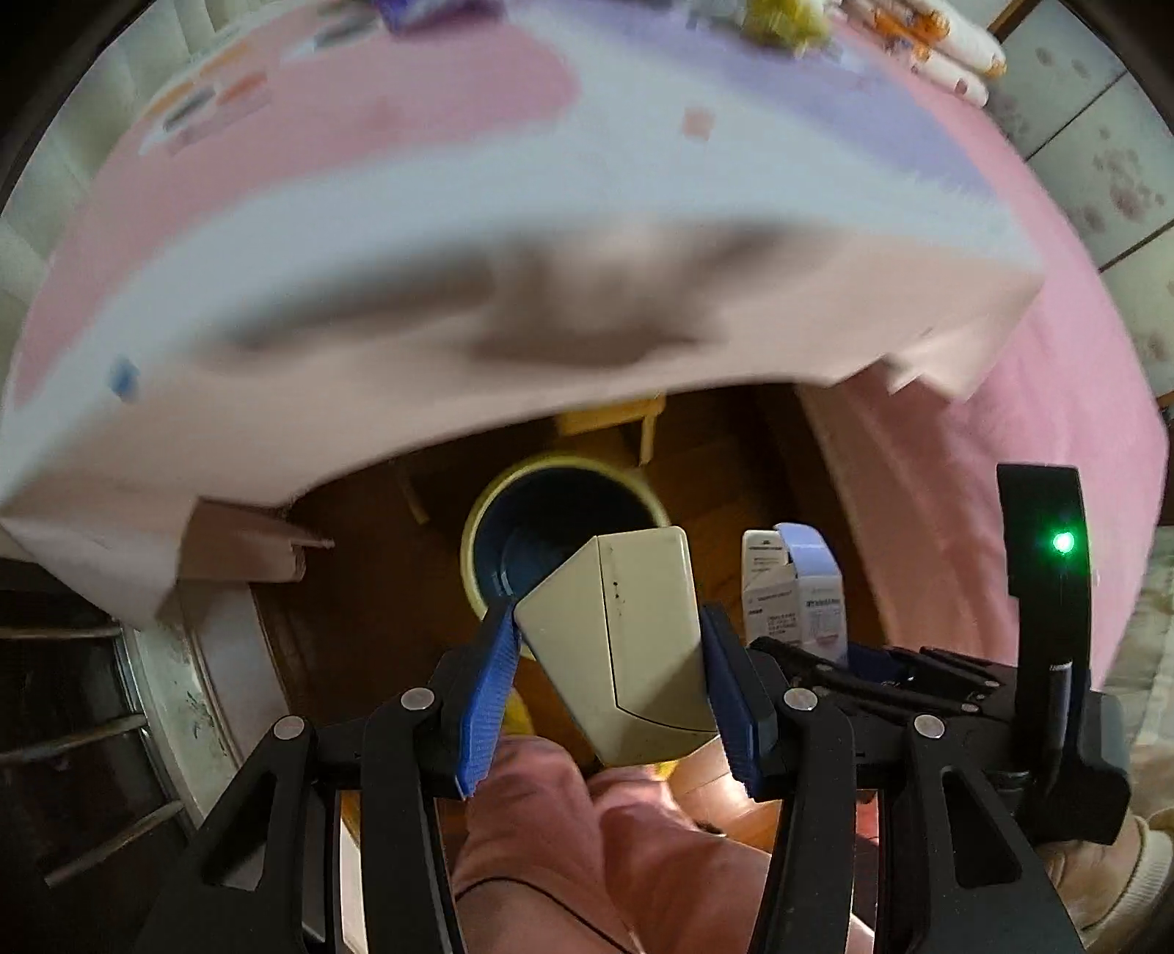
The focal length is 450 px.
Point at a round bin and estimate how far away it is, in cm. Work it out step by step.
Position in the image: (484, 528)
Edges: (461, 563), (627, 473)
Apparent span = sqrt((627 - 461)**2 + (563 - 473)**2) = 189 px
Physical span ~ 20.7 cm
Depth = focal length * physical span / apparent span = 450 * 20.7 / 189 = 49.3 cm
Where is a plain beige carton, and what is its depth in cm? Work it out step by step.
Position in the image: (624, 639)
Edges: (539, 662), (700, 638)
Apparent span = sqrt((700 - 539)**2 + (662 - 638)**2) = 163 px
Physical span ~ 3.7 cm
Depth = focal length * physical span / apparent span = 450 * 3.7 / 163 = 10.2 cm
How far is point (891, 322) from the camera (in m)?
0.192
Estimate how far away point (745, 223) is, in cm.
11.2
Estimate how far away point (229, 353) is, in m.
0.088
